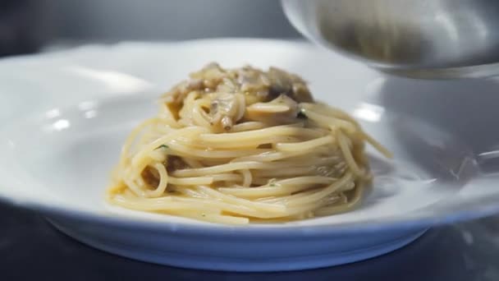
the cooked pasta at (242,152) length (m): 0.105
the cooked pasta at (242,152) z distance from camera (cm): 44.4
